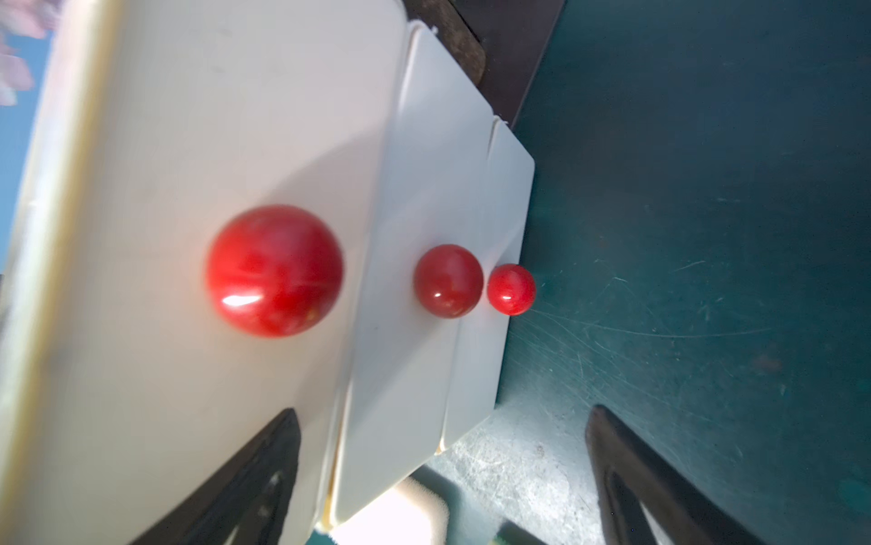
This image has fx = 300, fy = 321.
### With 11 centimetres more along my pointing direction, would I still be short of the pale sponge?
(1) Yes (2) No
(2) No

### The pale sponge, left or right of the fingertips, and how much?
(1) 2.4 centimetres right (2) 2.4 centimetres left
(2) 2.4 centimetres left

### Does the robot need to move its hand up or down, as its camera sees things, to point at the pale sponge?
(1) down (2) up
(1) down

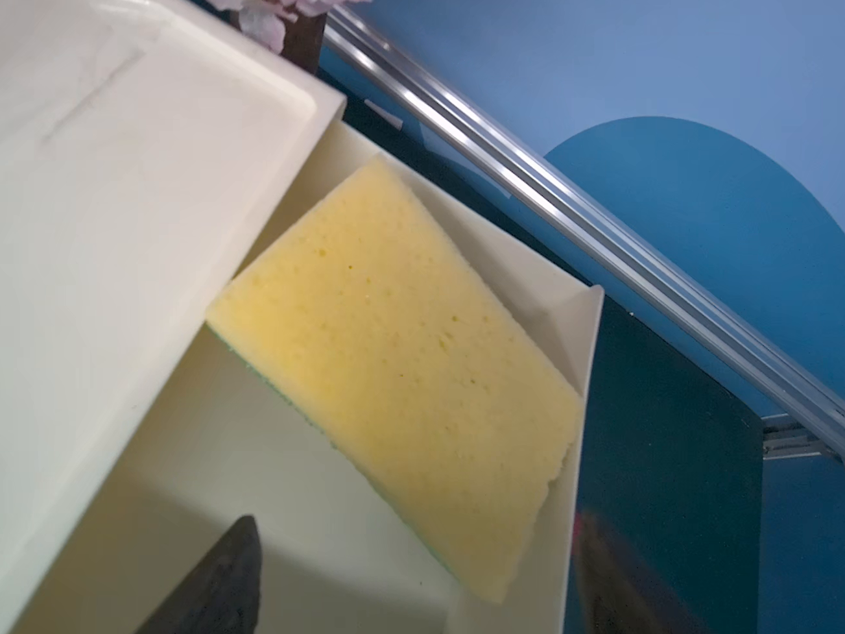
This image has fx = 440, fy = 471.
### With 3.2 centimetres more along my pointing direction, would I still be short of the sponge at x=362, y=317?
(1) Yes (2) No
(1) Yes

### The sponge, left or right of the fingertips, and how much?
1.6 centimetres left

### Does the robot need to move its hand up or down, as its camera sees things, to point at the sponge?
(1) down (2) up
(2) up

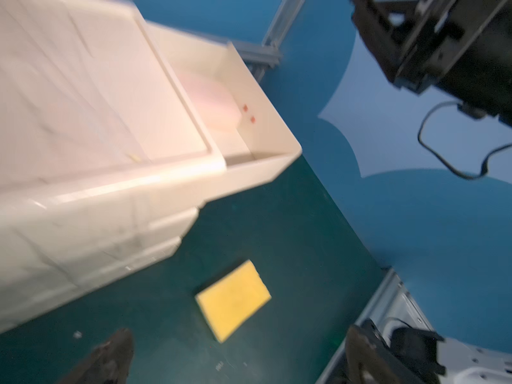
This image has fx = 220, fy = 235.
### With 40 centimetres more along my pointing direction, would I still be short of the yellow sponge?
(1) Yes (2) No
(2) No

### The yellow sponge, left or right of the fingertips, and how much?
0.8 centimetres left

